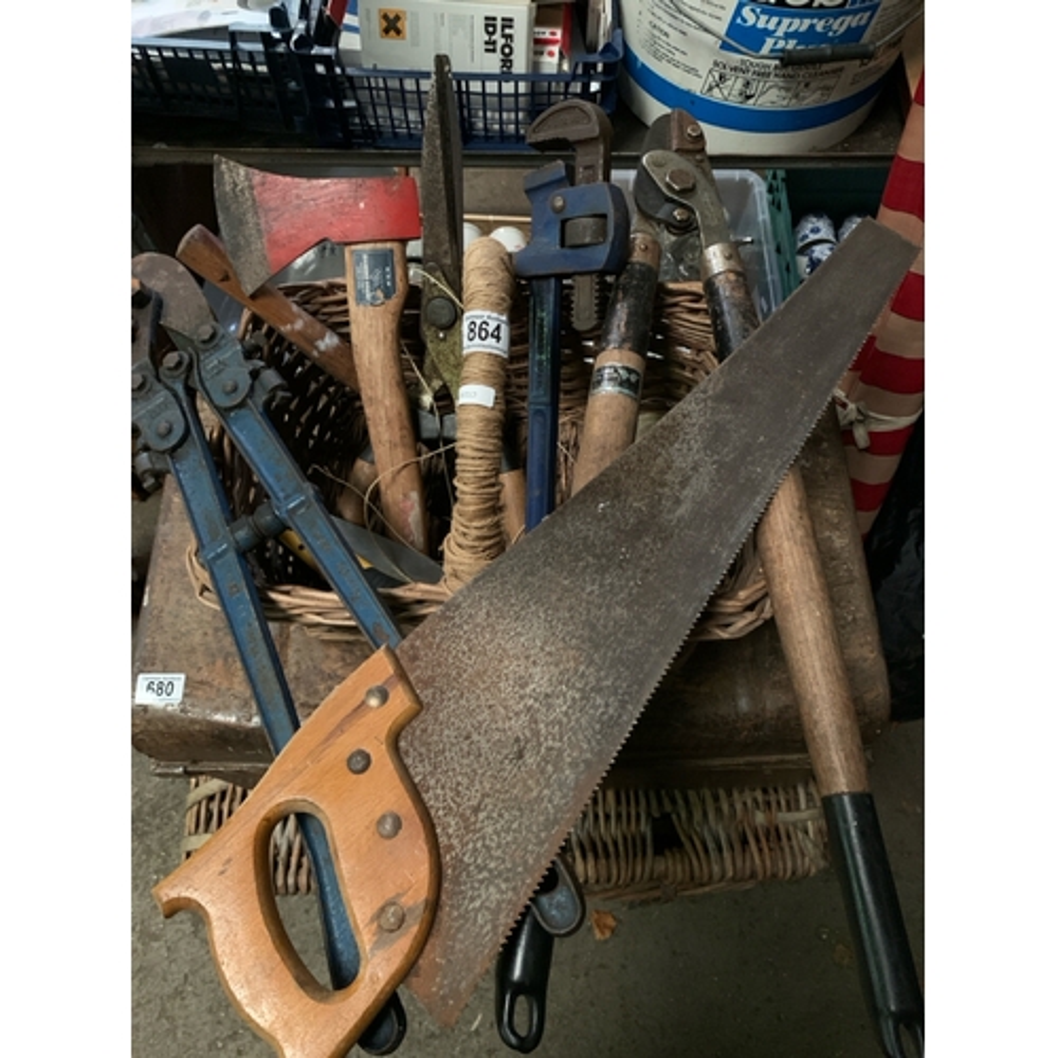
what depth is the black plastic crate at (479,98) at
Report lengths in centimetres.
111.7 cm

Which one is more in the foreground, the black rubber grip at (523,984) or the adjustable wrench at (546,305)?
the black rubber grip

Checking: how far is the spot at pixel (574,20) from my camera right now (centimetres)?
113.9 cm

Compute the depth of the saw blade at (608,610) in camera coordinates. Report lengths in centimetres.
72.6 cm

